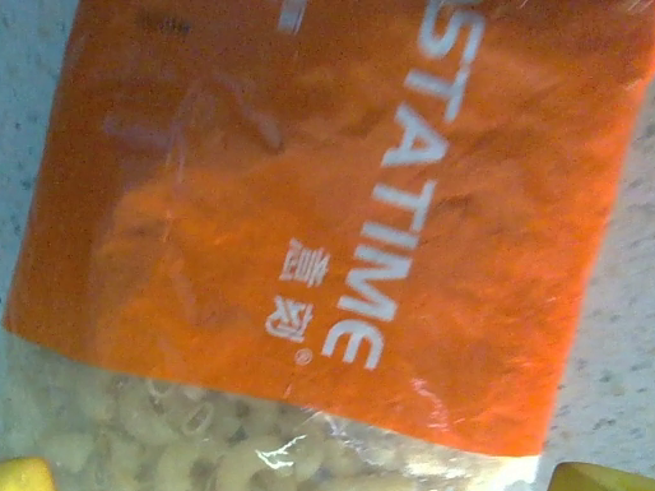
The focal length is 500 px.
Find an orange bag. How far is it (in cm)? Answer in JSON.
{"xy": [333, 207], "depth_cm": 12.8}
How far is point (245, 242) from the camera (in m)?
0.128
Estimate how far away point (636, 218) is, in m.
0.176
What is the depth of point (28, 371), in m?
0.136
